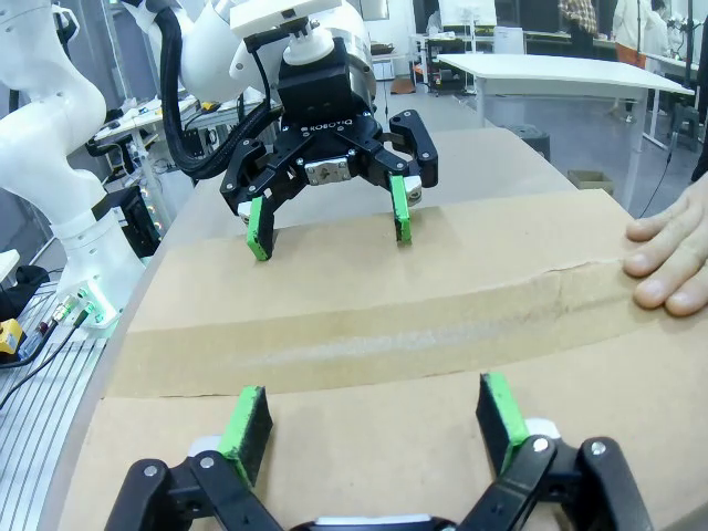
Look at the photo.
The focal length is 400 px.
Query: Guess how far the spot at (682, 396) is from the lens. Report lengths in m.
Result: The camera is 0.124 m from the spot at (682, 396).
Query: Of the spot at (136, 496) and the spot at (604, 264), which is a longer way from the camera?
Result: Probably the spot at (604, 264).
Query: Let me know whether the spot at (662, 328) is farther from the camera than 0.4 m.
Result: no
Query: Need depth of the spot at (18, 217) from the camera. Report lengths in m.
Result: The spot at (18, 217) sits about 2.365 m away.
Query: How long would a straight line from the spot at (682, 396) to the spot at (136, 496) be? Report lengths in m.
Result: That's roughly 0.199 m.
